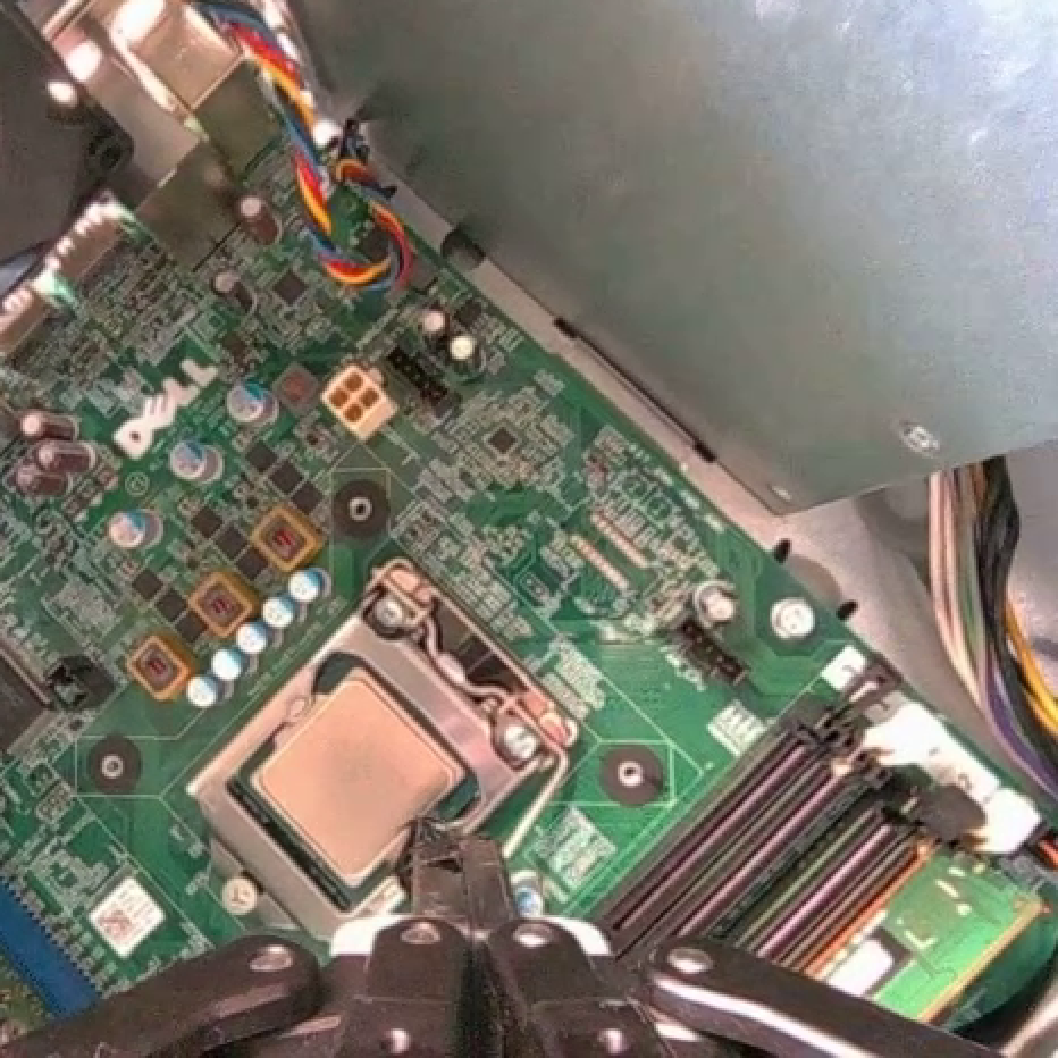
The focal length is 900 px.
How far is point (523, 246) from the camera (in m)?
0.174
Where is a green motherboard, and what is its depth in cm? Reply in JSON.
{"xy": [17, 666], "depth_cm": 19.5}
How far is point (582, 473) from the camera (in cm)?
18.5
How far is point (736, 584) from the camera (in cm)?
18.0
